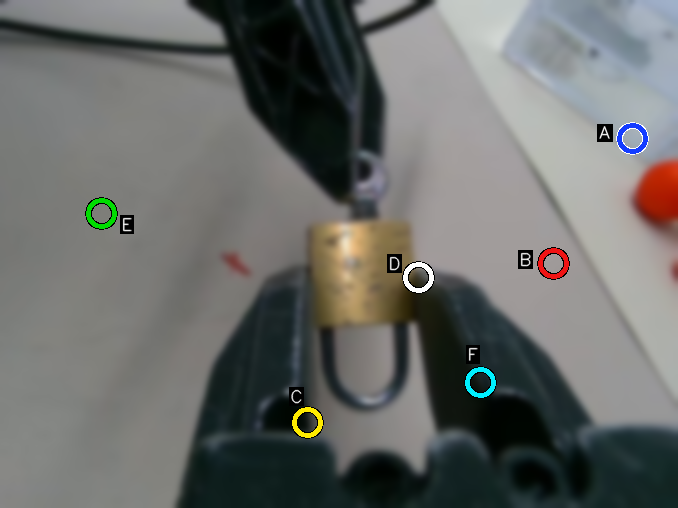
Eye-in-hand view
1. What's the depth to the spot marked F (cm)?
About 6.4 cm.
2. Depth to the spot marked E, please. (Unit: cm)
About 19.2 cm.
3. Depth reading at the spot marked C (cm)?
About 6.3 cm.
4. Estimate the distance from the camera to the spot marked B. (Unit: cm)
About 26.7 cm.
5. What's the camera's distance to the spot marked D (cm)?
About 9.8 cm.
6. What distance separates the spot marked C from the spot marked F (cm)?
About 2.5 cm.
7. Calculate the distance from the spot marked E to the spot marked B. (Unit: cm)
About 23.9 cm.
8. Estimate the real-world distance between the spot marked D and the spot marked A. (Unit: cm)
About 36.0 cm.
